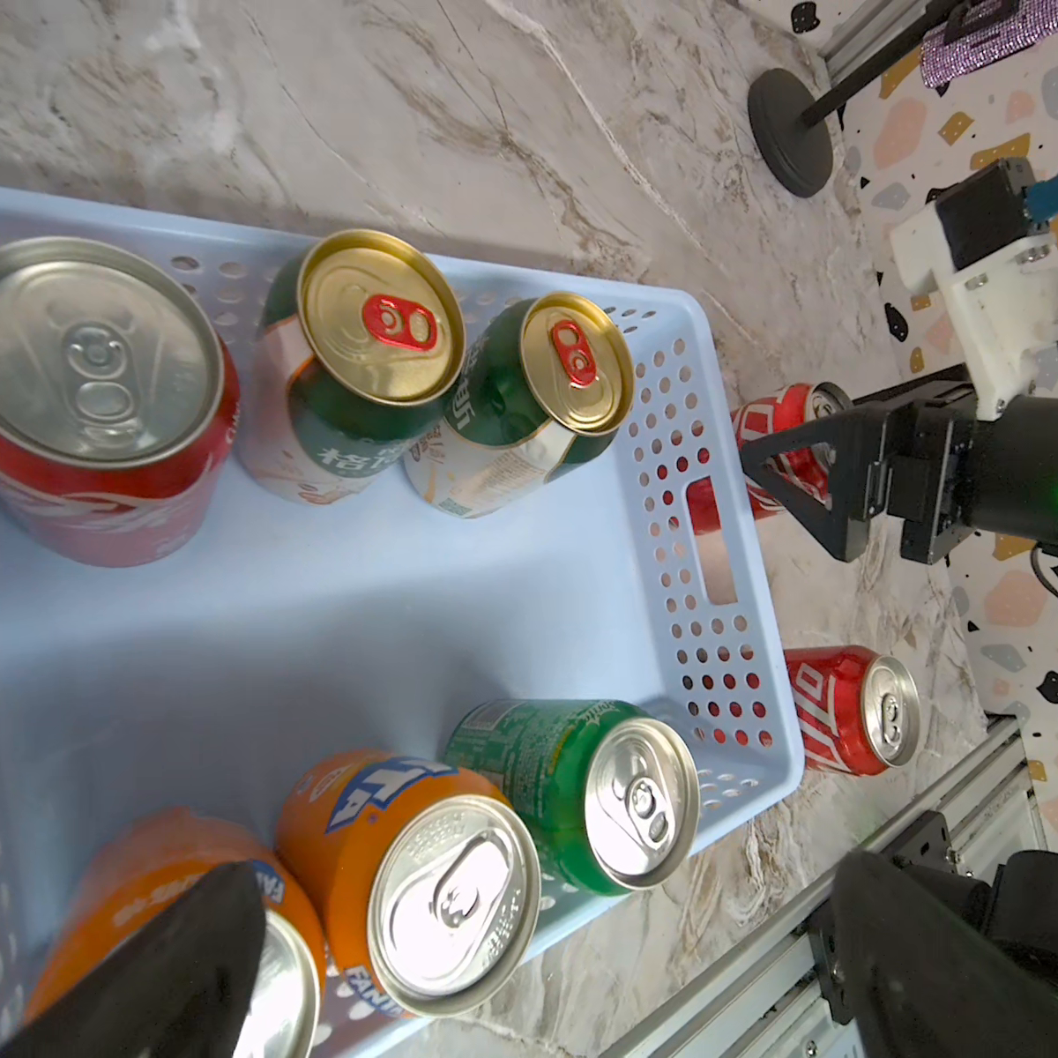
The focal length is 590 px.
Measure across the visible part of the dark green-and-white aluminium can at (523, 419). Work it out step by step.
Real size ≈ 11.0 cm
Opposite edges: (461, 516), (597, 306)
Apparent size = √((597 − 461)² + (516 − 306)²) = 250 px
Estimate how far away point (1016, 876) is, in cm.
39.4
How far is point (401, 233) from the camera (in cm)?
32.1
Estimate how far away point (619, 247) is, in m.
0.413
